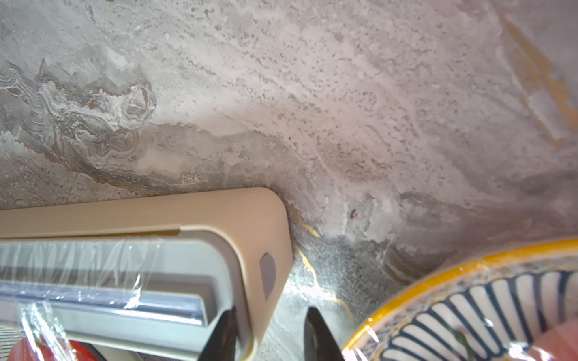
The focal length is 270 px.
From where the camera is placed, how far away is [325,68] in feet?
0.425

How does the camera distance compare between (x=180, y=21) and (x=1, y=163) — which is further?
(x=1, y=163)

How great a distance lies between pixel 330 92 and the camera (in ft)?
0.430

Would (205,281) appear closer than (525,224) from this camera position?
Yes

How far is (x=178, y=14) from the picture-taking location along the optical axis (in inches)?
5.62

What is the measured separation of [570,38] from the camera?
0.348ft

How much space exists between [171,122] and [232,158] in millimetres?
44

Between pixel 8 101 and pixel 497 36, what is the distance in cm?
31.1

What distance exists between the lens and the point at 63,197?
196 millimetres

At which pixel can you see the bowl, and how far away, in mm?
(468, 268), 95 mm

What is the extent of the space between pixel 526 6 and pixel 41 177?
302mm

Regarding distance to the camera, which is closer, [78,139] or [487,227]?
[487,227]

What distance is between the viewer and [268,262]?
115 mm

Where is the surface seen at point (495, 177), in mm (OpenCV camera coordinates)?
(86, -2, 122)

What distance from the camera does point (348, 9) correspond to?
0.122 meters

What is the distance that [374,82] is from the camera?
0.411 feet

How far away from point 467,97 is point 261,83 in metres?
0.091

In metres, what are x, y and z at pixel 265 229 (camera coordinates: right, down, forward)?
(-0.010, 0.019, 0.118)
